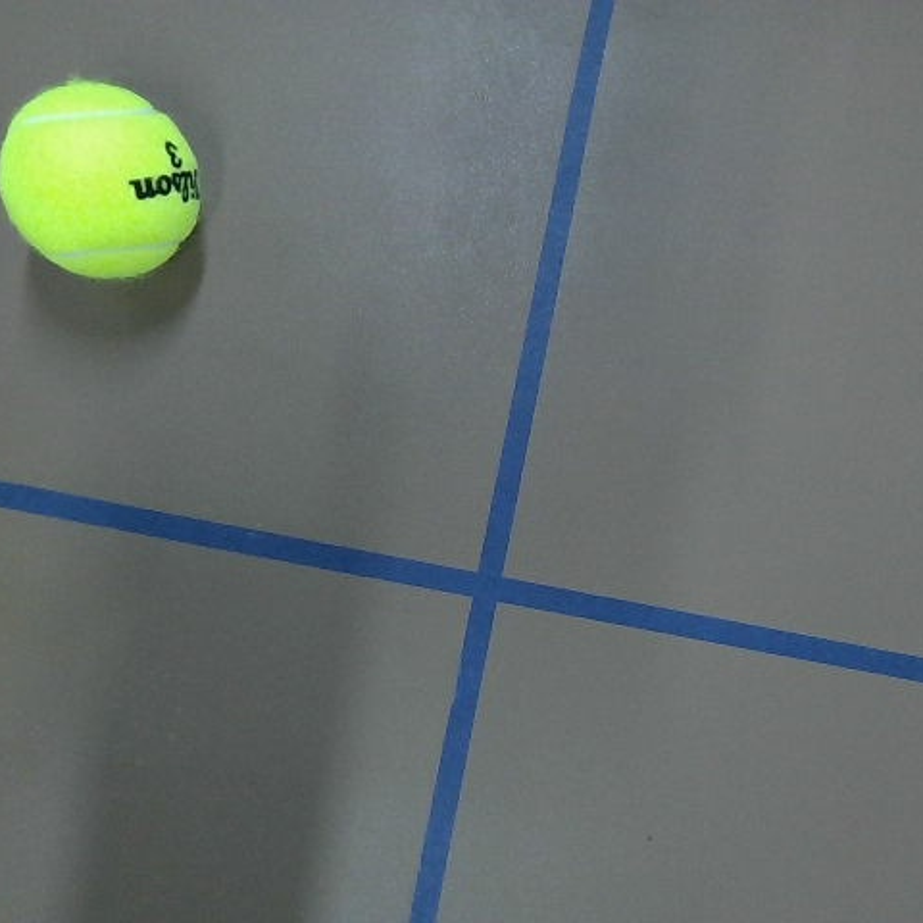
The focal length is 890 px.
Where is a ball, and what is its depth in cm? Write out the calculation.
Location: (100, 174)
Opposite edges: (41, 251), (155, 108)
Size in pixels = √((155 − 41)² + (251 − 108)²) = 183 px
Actual size ≈ 6.5 cm
Distance = focal length × actual size / size in pixels = 890 × 6.5 / 183 = 31.6 cm
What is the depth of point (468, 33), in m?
0.384
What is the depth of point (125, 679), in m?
0.342
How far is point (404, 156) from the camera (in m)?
0.375
